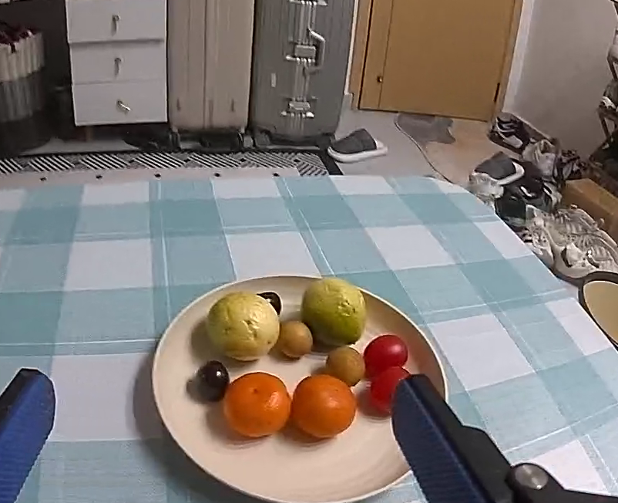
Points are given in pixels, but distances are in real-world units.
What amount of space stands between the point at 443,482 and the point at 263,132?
2.079 meters

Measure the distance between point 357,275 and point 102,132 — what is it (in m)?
1.881

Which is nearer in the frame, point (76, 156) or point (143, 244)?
point (143, 244)

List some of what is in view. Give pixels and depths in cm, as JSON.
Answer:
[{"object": "checked tablecloth", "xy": [95, 256], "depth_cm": 46.0}]

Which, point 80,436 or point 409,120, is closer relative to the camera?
point 80,436

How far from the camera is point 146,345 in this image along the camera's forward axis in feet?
1.242

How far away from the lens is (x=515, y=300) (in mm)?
502

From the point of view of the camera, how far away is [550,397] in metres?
0.390

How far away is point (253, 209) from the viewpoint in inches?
22.88

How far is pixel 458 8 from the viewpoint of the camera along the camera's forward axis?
236.2 cm

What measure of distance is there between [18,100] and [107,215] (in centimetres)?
152.9

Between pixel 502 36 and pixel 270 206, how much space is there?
8.568ft

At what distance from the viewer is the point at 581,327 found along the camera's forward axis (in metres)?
0.479

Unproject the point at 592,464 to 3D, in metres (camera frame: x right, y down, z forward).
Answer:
(0.257, 0.180, 0.330)

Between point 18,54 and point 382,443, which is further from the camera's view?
point 18,54

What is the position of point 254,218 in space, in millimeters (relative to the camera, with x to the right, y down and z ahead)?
(-65, -39, 563)

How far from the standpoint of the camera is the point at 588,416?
1.227 ft

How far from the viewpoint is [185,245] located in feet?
1.642
